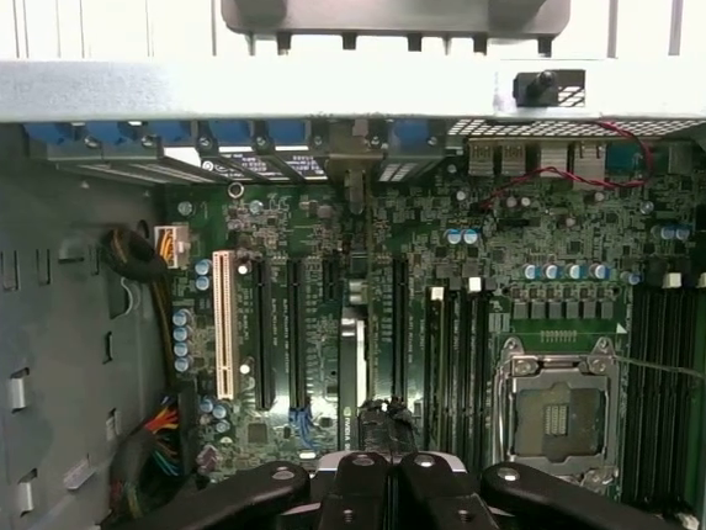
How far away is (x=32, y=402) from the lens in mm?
178

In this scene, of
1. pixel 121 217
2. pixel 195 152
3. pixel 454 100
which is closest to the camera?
pixel 454 100

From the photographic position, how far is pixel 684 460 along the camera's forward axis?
0.290 metres

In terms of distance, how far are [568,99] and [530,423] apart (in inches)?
8.53

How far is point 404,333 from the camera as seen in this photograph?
287 mm

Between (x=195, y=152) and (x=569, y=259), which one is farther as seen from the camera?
(x=569, y=259)

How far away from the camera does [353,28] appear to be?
290 mm

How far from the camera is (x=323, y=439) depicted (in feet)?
0.965

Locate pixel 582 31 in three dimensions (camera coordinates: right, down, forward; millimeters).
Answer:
(139, -142, 293)

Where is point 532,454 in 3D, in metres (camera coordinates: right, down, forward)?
(0.110, 0.115, 0.290)

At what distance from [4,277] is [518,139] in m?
0.231

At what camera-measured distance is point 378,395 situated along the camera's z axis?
0.953ft

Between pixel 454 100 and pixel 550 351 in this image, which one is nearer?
pixel 454 100

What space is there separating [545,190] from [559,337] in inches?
3.45

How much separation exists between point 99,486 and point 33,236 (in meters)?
0.119

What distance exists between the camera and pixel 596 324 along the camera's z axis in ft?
0.939

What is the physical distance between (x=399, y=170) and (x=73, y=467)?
18.8 cm

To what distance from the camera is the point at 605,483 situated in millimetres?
291

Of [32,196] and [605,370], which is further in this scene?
[605,370]

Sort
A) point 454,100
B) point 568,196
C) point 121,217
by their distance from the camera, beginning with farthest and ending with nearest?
point 568,196, point 121,217, point 454,100

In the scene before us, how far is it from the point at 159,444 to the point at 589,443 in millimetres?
250

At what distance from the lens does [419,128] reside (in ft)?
0.532

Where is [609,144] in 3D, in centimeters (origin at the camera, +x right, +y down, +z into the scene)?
(13.8, -6.5, 25.8)
